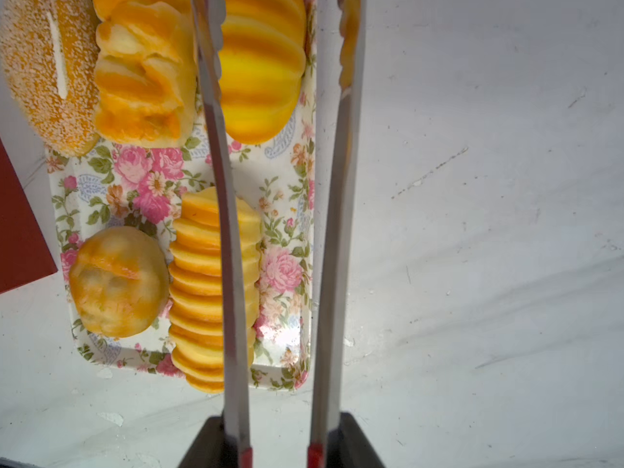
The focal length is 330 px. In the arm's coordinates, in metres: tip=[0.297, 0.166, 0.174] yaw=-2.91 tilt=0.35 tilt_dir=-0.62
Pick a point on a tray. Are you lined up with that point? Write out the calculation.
Tray: pixel (140, 173)
Spot straight below the gripper: (278, 433)
Error right in the image ≈ -0.151 m
Error up in the image ≈ 0.067 m
Image right, in the arm's axes = (cos(yaw), sin(yaw)) = (cos(-2.91), sin(-2.91)) = (-0.973, -0.230)
Image up, in the arm's axes = (-sin(yaw), cos(yaw)) = (0.230, -0.973)
Move = error right × image right + error up × image up = -0.151 × (-0.973, -0.230) + 0.067 × (0.230, -0.973) = (0.162, -0.030) m
Target = tip + move = (0.297, 0.166) + (0.162, -0.030) = (0.459, 0.136) m
Length of the move = √(0.162² + (-0.030)²) = 0.165 m
Lined up (within 0.02 m)? 0.165 ≥ 0.02, so no
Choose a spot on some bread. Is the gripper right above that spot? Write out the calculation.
Bread: pixel (118, 285)
Spot straight below the gripper: (278, 433)
Error right in the image ≈ -0.145 m
Error up in the image ≈ -0.006 m (as if seen from straight overhead; perspective puts the point's pixel above the landing spot)
Image right, in the arm's axes = (cos(yaw), sin(yaw)) = (cos(-2.91), sin(-2.91)) = (-0.973, -0.230)
Image up, in the arm's axes = (-sin(yaw), cos(yaw)) = (0.230, -0.973)
Move = error right × image right + error up × image up = -0.145 × (-0.973, -0.230) + (-0.006) × (0.230, -0.973) = (0.140, 0.039) m
Target = tip + move = (0.297, 0.166) + (0.140, 0.039) = (0.437, 0.205) m
Length of the move = √(0.140² + 0.039²) = 0.145 m
Lined up (within 0.02 m)? 0.145 ≥ 0.02, so no
